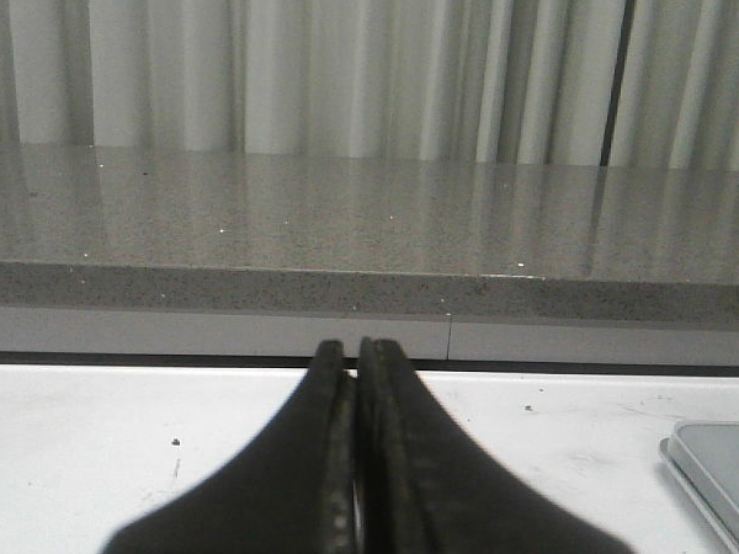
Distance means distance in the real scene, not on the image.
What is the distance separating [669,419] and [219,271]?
39.3 centimetres

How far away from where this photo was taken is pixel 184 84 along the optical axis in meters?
1.036

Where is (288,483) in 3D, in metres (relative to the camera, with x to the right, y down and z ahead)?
(-0.009, 0.023, 0.069)

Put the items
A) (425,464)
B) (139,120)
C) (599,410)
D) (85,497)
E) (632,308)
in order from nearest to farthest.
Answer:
(425,464) < (85,497) < (599,410) < (632,308) < (139,120)

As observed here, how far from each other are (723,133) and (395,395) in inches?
50.63

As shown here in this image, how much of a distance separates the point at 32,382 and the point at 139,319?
97 millimetres

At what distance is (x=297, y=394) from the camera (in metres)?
0.097

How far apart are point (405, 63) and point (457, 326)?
68.0cm

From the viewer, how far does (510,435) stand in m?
0.475

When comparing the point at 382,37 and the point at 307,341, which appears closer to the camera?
the point at 307,341

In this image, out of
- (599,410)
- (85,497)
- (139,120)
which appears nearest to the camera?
(85,497)

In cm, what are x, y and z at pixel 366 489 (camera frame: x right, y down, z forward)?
(0.0, 3.2, 9.4)

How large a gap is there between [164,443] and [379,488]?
0.400 m

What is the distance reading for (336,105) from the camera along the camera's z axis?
1.088m

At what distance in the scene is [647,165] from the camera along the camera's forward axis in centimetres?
117.2

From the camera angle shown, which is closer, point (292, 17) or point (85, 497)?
point (85, 497)

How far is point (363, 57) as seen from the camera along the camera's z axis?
3.402ft

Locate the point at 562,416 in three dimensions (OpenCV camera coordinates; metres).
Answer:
(0.156, 0.113, 0.502)

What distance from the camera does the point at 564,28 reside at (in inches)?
42.54

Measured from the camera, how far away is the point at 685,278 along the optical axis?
0.548 meters

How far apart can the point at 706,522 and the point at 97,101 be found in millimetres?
1042

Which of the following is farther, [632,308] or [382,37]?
[382,37]

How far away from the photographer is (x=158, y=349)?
552mm
